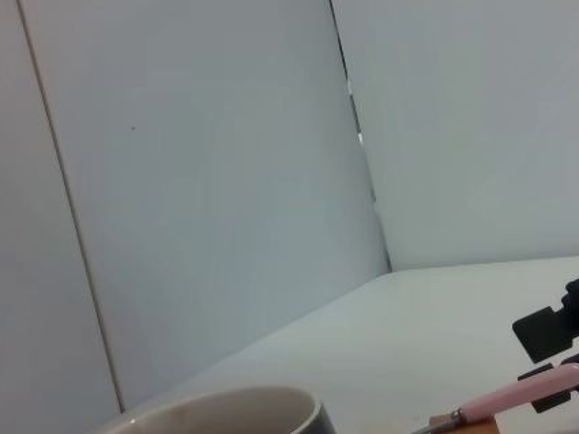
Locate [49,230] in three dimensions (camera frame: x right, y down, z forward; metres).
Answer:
(-0.166, 0.009, 0.572)

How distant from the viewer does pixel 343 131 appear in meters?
0.85

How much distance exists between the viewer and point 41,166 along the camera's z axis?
0.57 m

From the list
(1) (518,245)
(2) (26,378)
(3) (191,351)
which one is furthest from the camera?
(1) (518,245)

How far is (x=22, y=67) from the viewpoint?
567mm

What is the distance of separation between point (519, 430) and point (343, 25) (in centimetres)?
53.1

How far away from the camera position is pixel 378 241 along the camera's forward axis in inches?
34.77

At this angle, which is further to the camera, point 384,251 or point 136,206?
point 384,251

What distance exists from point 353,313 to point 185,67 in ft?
0.87

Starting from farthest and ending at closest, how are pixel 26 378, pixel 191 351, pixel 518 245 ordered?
pixel 518 245 > pixel 191 351 > pixel 26 378

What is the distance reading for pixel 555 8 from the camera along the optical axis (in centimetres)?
71.5

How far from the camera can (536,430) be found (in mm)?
418

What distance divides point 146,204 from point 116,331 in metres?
0.10

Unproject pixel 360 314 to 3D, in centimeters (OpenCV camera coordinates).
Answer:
(6.3, 8.7, 74.0)

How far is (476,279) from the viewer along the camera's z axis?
764 mm

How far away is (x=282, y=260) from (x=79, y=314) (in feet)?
0.74

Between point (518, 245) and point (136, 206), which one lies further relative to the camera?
point (518, 245)

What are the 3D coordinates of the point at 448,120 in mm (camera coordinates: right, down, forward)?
(154, -94, 805)

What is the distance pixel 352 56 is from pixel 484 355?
40.5cm

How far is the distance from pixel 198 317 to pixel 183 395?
71 millimetres

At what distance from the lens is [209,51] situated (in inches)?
28.00

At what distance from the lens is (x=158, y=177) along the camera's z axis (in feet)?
2.14
